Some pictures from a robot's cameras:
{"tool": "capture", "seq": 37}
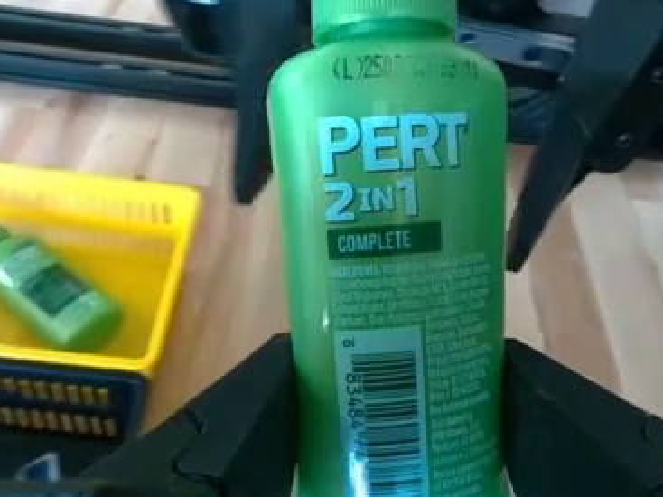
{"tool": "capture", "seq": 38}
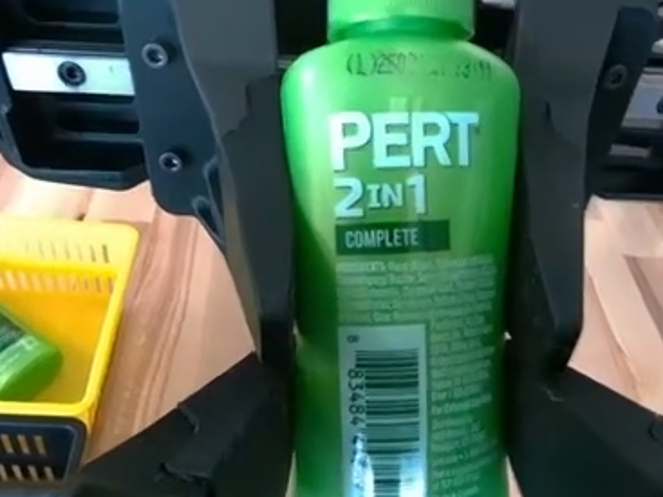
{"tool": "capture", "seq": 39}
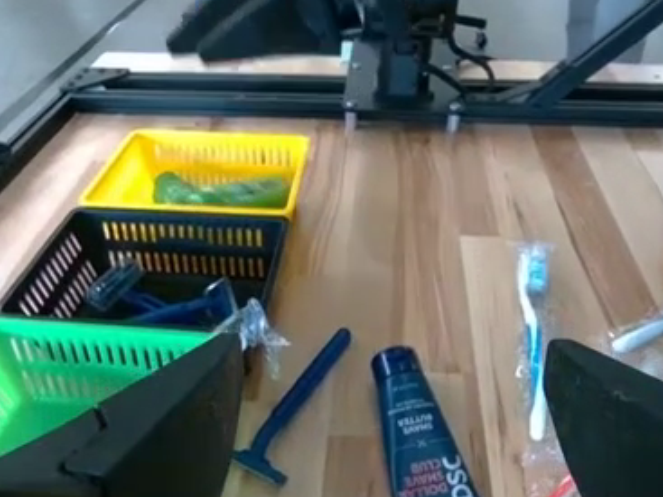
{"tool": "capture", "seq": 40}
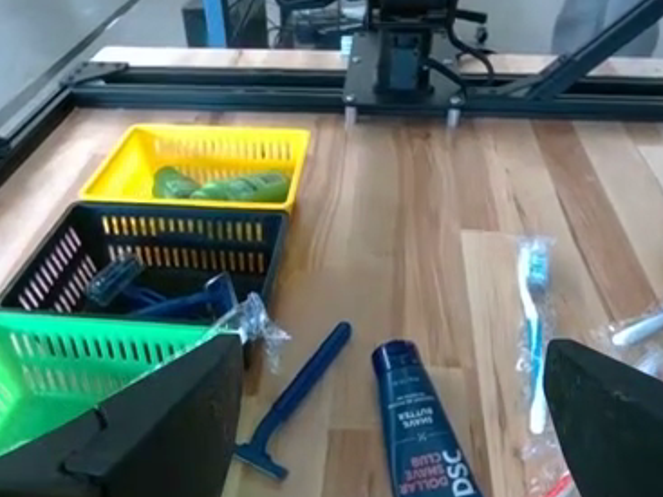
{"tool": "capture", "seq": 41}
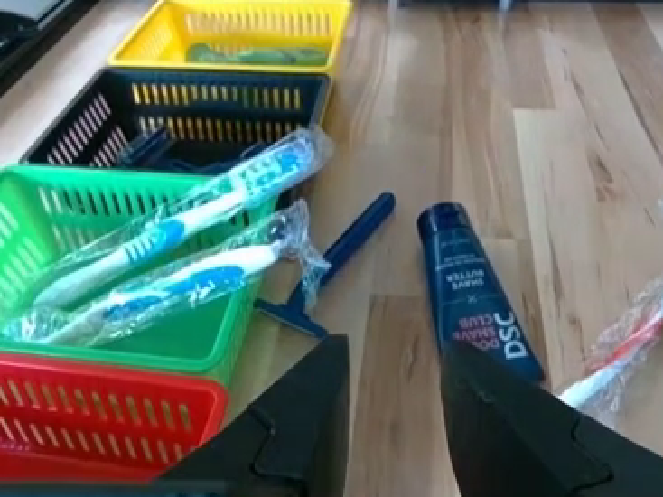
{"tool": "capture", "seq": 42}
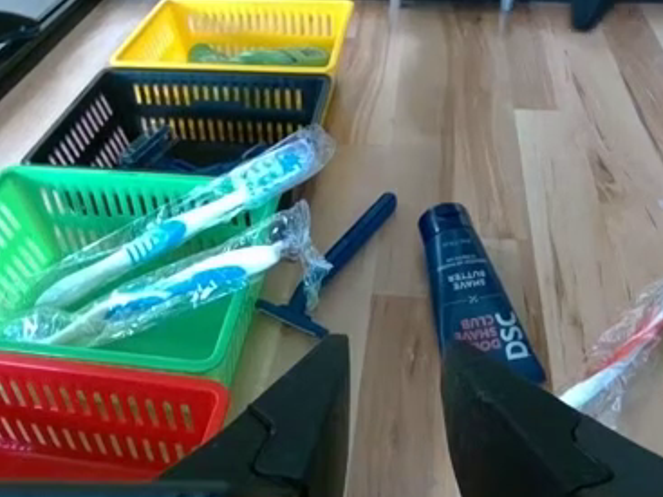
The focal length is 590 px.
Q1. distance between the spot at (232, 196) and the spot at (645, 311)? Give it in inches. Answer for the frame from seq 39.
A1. 12.2 inches

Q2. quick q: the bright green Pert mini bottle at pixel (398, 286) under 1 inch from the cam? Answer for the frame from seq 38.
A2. no

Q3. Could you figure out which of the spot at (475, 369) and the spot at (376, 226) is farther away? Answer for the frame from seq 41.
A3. the spot at (376, 226)

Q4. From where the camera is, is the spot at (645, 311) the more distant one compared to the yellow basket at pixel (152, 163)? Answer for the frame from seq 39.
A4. no

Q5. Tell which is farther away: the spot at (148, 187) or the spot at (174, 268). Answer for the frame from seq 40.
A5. the spot at (148, 187)

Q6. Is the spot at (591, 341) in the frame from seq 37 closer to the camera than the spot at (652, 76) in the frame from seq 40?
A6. yes

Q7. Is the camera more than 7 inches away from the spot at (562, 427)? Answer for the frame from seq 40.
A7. no

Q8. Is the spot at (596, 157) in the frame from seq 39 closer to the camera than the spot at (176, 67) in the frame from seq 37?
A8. no

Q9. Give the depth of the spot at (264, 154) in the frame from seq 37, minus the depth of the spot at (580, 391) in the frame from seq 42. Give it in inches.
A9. -3.9 inches

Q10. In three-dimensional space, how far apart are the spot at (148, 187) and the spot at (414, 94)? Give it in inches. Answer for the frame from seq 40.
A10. 11.4 inches

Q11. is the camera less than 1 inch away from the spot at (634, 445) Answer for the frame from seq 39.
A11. no

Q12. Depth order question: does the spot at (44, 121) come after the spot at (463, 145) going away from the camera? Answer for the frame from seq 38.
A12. yes

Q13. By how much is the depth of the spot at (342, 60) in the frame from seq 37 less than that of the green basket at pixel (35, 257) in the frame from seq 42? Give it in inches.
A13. 9.5 inches

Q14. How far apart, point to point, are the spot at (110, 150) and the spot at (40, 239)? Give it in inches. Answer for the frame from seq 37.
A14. 4.3 inches

